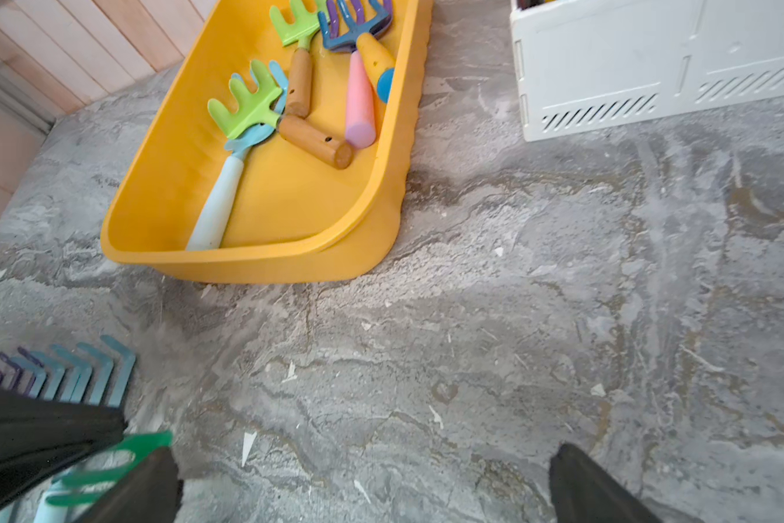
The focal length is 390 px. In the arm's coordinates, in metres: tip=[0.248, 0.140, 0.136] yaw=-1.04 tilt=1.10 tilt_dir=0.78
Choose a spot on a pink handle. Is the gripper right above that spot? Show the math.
Pink handle: at (361, 98)
Where the gripper would land: (481, 498)
Offset right in the image ≈ -0.052 m
Offset up in the image ≈ 0.266 m
Image right, in the arm's axes = (cos(yaw), sin(yaw)) = (cos(-1.04), sin(-1.04)) = (0.506, -0.862)
Image up, in the arm's axes = (-sin(yaw), cos(yaw)) = (0.862, 0.506)
Move = offset right * image right + offset up * image up = -0.052 * (0.506, -0.862) + 0.266 * (0.862, 0.506) = (0.203, 0.179) m
Goal = tip + move = (0.248, 0.140) + (0.203, 0.179) = (0.451, 0.319) m
Distance to move = sqrt(0.203^2 + 0.179^2) = 0.271 m
Lined up (within 0.02 m)? 0.271 >= 0.02, so no
